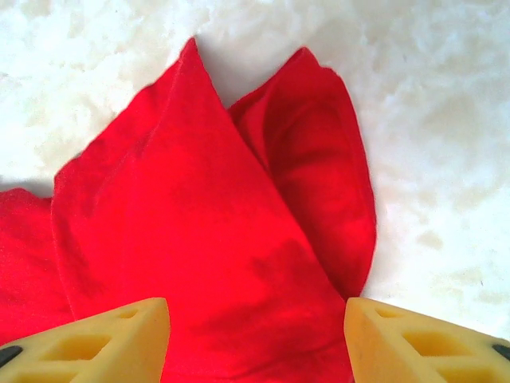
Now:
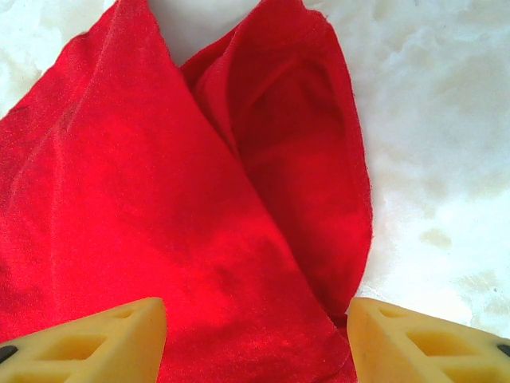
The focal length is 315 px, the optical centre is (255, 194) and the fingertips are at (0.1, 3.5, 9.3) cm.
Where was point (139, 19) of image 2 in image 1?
[196, 74]
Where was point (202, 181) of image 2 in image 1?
[244, 193]
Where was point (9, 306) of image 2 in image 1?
[89, 292]
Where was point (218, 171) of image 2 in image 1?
[256, 186]
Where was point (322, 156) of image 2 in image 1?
[335, 175]
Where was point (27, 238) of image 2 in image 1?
[104, 239]
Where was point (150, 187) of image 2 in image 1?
[204, 198]
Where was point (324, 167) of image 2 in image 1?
[337, 183]
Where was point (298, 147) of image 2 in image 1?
[316, 168]
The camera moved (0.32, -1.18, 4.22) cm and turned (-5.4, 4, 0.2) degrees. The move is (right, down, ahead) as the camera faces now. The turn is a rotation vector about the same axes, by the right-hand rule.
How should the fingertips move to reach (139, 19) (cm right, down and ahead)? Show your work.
Same point in image 1: (196, 74)
Lens distortion: small
Without the rotation = (196, 74) rotated by (5.4, -4, -0.2) degrees = (169, 37)
Shift in x = 169 - 139 = 30 px
Pixels from centre = 169 - 255 = -86 px
Depth = (focal length · move right - pixels from centre · move ahead) / shift = (315 · 0.32 - (-86) · 4.22) / 30 = (100.8 - (-362.92)) / 30 = 463.72 / 30 = 15.5 cm
Right of the camera = (x - centre x) · depth / focal length = (139 - 255) · 15.5 / 315 = -5.7 cm
Down from the camera = (y - centre y) · depth / focal length = (19 - 194) · 15.5 / 315 = -8.6 cm
Offset = (right, down, depth) - fingertips = (-5.7, -8.6, 15.5) - (0.1, 3.5, 9.3) = (-5.8, -12.1, 6.2) cm
Between the fingers? no
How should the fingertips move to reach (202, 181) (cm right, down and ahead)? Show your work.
Same point in image 1: (244, 193)
Lens distortion: small
Without the rotation = (244, 193) rotated by (5.4, -4, -0.2) degrees = (222, 163)
Shift in x = 222 - 202 = 20 px
Pixels from centre = 222 - 255 = -33 px
Depth = (focal length · move right - pixels from centre · move ahead) / shift = (315 · 0.32 - (-33) · 4.22) / 20 = (100.8 - (-139.26)) / 20 = 240.06 / 20 = 12.0 cm
Right of the camera = (x - centre x) · depth / focal length = (202 - 255) · 12.0 / 315 = -2.0 cm
Down from the camera = (y - centre y) · depth / focal length = (181 - 194) · 12.0 / 315 = -0.5 cm
Offset = (right, down, depth) - fingertips = (-2.0, -0.5, 12.0) - (0.1, 3.5, 9.3) = (-2.1, -4.0, 2.7) cm
Between the fingers? no
